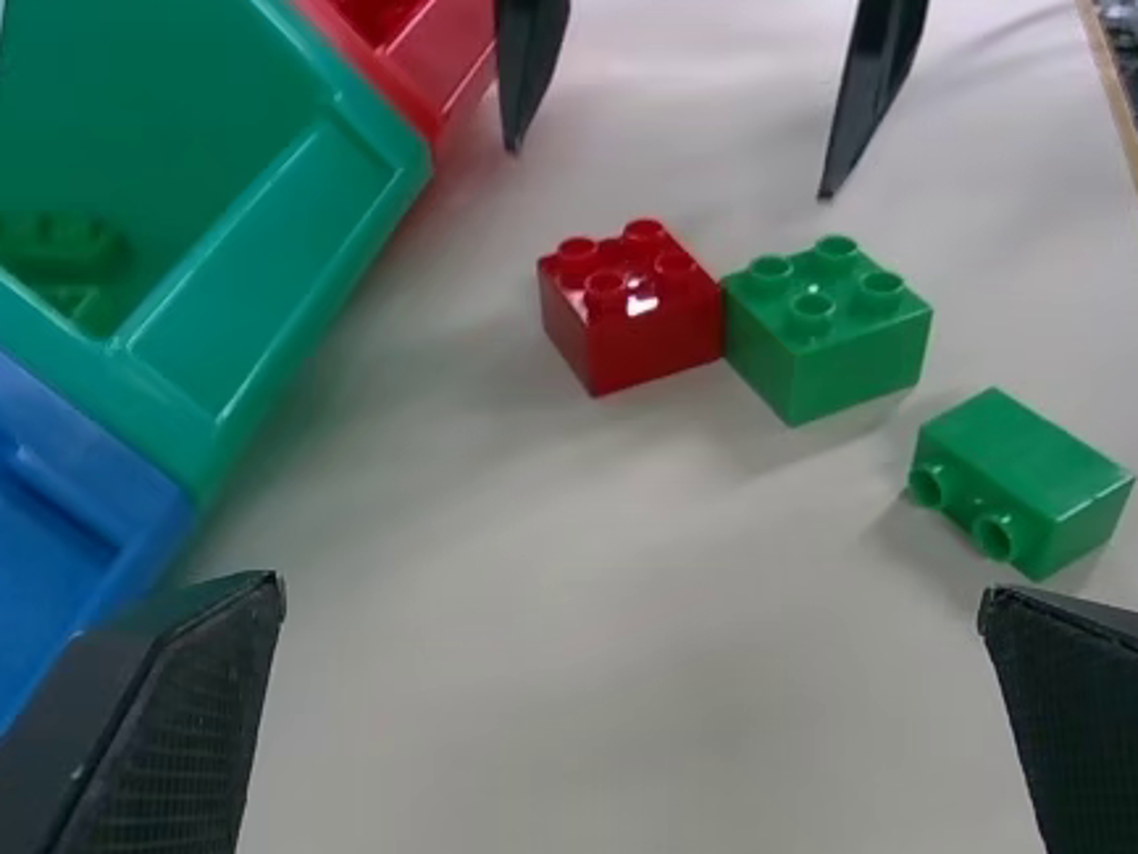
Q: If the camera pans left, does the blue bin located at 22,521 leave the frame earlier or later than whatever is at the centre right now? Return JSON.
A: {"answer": "later"}
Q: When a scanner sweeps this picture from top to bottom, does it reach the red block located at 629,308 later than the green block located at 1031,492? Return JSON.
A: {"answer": "no"}
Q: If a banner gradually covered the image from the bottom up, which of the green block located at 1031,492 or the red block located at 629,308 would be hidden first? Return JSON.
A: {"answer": "the green block"}
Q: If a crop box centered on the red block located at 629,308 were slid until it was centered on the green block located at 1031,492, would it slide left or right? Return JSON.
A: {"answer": "right"}
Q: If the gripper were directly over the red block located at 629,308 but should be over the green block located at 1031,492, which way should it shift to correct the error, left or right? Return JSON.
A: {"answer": "right"}
